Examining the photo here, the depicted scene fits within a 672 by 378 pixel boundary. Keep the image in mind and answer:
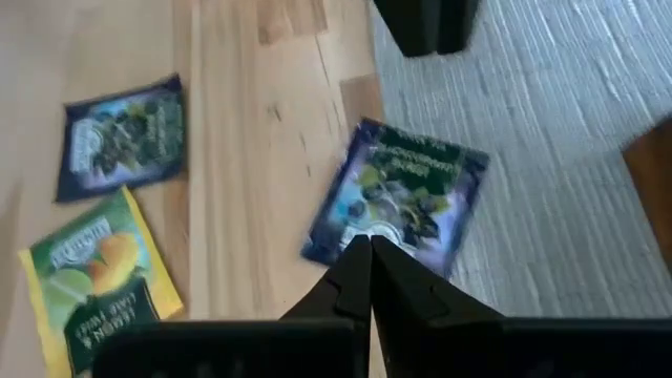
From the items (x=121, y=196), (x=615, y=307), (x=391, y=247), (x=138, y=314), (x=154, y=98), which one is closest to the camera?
(x=391, y=247)

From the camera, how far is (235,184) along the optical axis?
173 millimetres

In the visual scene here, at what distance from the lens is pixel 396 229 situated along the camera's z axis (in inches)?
5.99

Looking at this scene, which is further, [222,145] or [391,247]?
[222,145]

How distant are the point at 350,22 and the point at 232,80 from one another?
7.8 centimetres

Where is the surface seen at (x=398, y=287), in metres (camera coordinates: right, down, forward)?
(0.011, 0.020, 0.070)

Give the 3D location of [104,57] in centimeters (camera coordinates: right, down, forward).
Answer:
(-15.7, -8.7, 22.0)

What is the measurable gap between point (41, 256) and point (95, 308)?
46 mm

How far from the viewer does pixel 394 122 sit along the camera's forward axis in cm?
17.4

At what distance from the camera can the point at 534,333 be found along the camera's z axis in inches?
1.34

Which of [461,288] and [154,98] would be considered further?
[154,98]

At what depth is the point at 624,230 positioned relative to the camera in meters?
0.141

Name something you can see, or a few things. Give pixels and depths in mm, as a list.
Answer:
- blue-purple tea sachet (404, 194): 157 mm

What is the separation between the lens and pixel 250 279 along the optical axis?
15.5 cm

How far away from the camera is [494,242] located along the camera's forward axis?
0.480ft

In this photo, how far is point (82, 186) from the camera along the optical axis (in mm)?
184

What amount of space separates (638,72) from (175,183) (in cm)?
24.1

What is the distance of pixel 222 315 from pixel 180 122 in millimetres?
110
